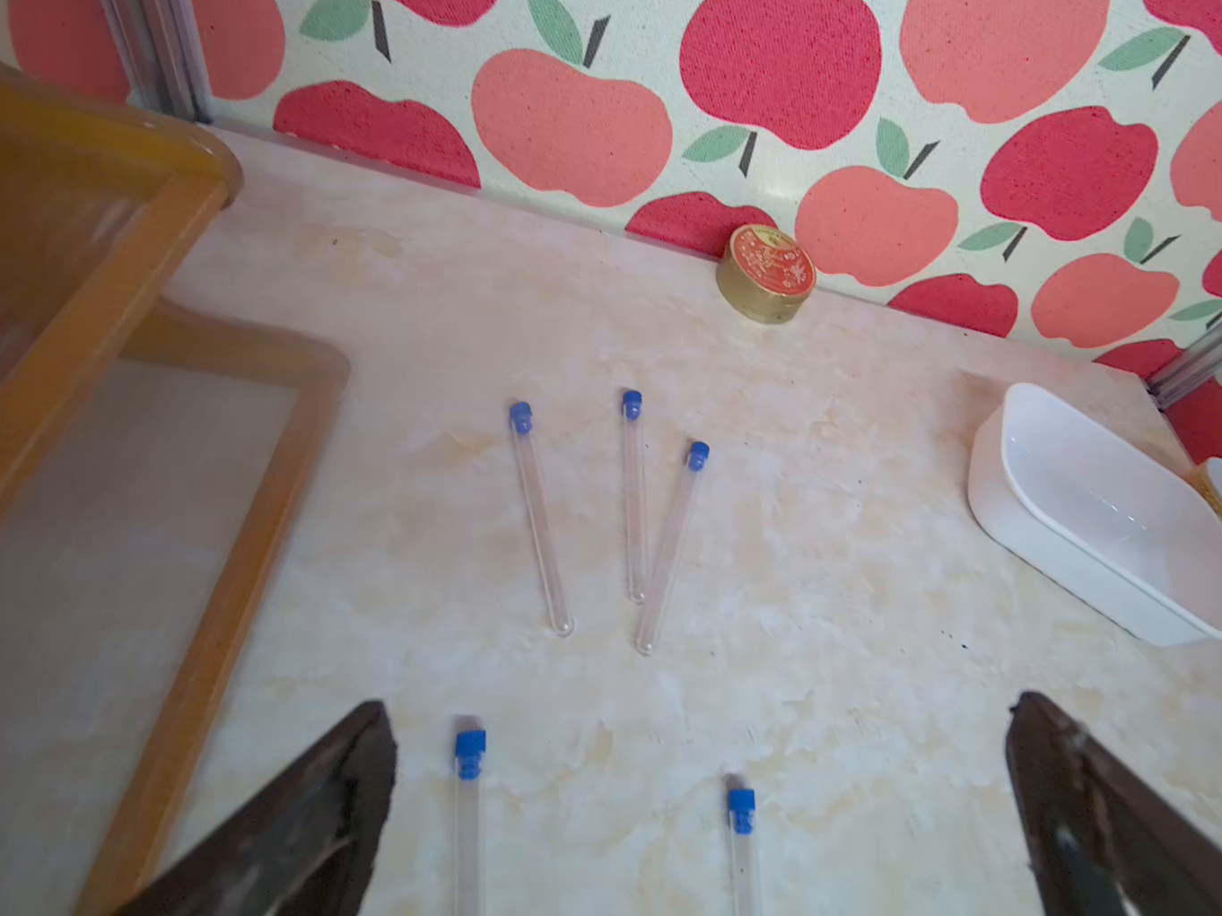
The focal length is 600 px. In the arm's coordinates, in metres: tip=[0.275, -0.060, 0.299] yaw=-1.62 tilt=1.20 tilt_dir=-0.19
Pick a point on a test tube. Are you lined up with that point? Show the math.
Test tube: at (519, 410)
Where the gripper would land if it went straight down: (500, 868)
Gap right in the picture ~ -0.038 m (measured in the arm's xy plane; from this camera angle, the point appears right of the landing spot)
Gap up in the picture ~ 0.254 m
Picture right, in the arm's axes = (cos(yaw), sin(yaw)) = (cos(-1.62), sin(-1.62)) = (-0.049, -0.999)
Picture up, in the arm's axes = (-sin(yaw), cos(yaw)) = (0.999, -0.049)
Move = gap right * picture right + gap up * picture up = -0.038 * (-0.049, -0.999) + 0.254 * (0.999, -0.049) = (0.256, 0.026) m
Target = tip + move = (0.275, -0.060) + (0.256, 0.026) = (0.531, -0.034) m
Length of the move = sqrt(0.256**2 + 0.026**2) = 0.257 m
Lined up (within 0.02 m)? 0.257 >= 0.02, so no
